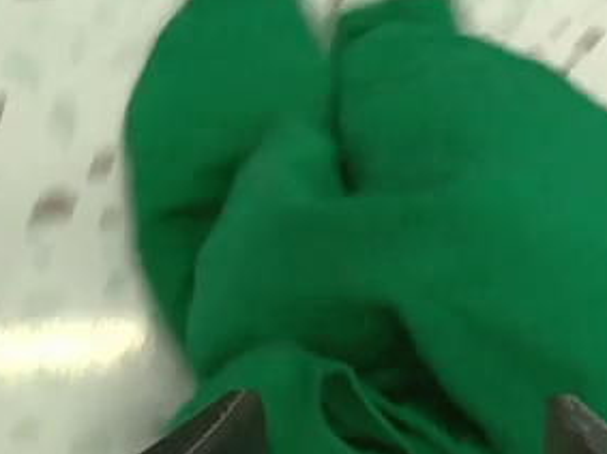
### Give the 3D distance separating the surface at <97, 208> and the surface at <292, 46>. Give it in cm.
13.3

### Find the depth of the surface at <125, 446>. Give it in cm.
39.4

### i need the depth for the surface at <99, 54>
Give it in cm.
44.1

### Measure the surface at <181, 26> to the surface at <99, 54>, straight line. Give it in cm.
4.4

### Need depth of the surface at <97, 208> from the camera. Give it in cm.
42.0

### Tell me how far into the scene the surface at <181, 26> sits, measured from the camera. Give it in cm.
45.4

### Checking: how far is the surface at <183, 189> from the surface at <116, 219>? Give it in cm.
3.4

